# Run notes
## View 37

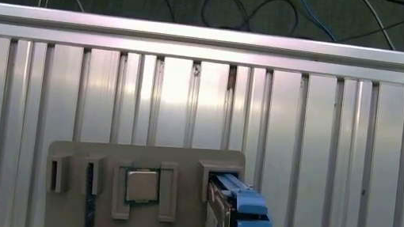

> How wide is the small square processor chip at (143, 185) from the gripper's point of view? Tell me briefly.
3.2 centimeters
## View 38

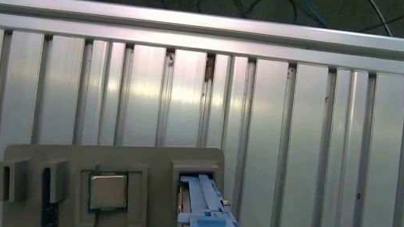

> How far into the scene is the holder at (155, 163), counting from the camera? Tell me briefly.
29.3 centimeters, roughly.
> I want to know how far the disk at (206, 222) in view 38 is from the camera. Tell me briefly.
12.5 centimeters, roughly.
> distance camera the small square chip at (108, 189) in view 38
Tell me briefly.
28.4 centimeters from the camera.
